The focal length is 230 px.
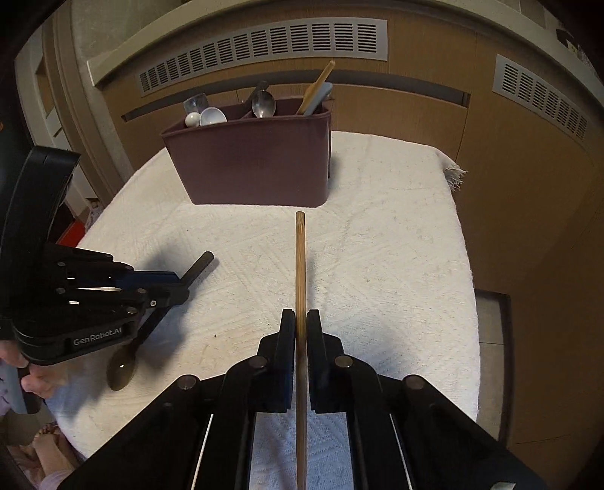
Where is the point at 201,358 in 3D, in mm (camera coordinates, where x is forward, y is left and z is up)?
(155, 76, -79)

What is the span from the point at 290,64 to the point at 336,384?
1.480 ft

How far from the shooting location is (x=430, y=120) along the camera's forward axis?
311mm

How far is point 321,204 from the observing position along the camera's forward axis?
0.25m

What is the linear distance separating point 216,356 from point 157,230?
0.616 feet

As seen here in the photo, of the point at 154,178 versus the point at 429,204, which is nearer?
the point at 429,204

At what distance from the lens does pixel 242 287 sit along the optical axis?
19.3 cm

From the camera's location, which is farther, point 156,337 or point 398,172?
point 398,172

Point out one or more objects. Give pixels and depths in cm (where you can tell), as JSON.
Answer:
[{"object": "maroon utensil caddy", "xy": [256, 165], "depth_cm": 21.7}, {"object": "wooden chopstick", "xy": [299, 259]}, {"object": "towel", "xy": [397, 233], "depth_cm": 21.5}]

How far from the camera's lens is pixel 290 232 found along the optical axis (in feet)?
0.75

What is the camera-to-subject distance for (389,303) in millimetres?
171

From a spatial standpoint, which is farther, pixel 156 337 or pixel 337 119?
pixel 337 119

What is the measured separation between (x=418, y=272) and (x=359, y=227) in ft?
0.24

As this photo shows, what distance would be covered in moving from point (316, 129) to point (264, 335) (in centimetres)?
17.4

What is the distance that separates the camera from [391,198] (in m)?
0.25

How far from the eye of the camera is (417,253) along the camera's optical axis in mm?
199

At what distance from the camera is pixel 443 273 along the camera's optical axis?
182mm

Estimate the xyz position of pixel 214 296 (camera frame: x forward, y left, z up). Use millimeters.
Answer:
(190, 74, -35)
